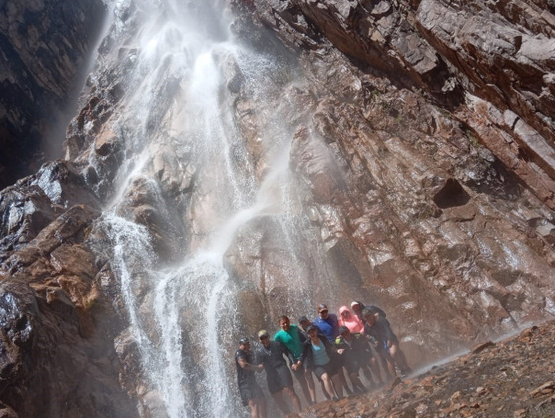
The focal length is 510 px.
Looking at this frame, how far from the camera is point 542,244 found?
13.5 metres

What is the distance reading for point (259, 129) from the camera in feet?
71.0

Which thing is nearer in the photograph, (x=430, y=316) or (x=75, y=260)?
(x=430, y=316)

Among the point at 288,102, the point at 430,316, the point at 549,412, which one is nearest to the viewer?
the point at 549,412

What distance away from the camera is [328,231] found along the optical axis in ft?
51.6

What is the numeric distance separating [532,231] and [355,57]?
32.8ft

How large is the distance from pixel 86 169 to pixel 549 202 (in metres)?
20.3

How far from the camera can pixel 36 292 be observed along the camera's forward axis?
15.6 metres

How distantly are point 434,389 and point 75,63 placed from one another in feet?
120

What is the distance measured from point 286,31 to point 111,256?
40.9 feet

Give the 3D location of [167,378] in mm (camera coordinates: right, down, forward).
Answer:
(-3209, 4978, 14808)

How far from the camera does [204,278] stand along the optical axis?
16.6m

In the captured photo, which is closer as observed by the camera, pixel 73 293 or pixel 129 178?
pixel 73 293

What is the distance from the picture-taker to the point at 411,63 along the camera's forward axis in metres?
17.0

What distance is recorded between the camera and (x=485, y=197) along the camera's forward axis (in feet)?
49.2

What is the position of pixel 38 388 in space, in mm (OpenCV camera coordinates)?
(-6169, 4627, 13137)

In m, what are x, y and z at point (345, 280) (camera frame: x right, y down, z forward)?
(2.03, 2.12, 14.95)

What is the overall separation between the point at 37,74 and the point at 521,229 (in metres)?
33.6

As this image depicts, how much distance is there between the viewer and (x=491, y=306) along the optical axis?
1289cm

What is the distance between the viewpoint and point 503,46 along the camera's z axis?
12.9 metres

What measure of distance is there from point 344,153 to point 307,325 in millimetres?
7945

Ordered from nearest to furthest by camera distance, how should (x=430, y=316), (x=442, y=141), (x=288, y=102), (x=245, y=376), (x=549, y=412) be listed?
(x=549, y=412), (x=245, y=376), (x=430, y=316), (x=442, y=141), (x=288, y=102)
